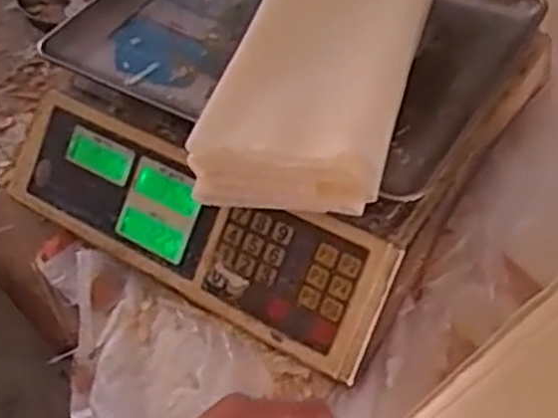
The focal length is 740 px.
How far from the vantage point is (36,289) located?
24.53 inches

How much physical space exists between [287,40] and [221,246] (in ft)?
0.49

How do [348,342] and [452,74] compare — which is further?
[452,74]

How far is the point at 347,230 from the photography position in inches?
19.14

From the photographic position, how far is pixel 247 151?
0.44 metres

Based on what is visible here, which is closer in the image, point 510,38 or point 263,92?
point 263,92

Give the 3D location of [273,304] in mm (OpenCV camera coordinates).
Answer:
(-4, 65, 506)

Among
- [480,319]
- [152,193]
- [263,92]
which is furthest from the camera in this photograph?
[152,193]

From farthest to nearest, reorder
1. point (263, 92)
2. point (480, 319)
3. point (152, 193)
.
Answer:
point (152, 193), point (480, 319), point (263, 92)

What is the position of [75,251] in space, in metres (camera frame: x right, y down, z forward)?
(-0.163, 0.034, 0.595)

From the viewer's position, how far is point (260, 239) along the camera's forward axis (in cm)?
51.4

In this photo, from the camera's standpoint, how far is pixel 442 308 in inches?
20.49

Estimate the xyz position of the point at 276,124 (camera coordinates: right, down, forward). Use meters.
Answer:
(-0.001, -0.050, 0.443)

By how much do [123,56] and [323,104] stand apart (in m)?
0.22

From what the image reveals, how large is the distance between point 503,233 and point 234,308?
8.11 inches

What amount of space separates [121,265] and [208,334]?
10.5cm

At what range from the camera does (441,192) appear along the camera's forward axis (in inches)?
19.67

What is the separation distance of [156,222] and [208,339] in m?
0.10

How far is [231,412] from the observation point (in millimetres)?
375

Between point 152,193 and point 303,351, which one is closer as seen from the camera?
point 303,351

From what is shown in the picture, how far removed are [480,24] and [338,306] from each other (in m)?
0.24

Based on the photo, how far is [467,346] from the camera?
0.50m

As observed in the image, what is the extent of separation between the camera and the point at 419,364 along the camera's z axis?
0.50m
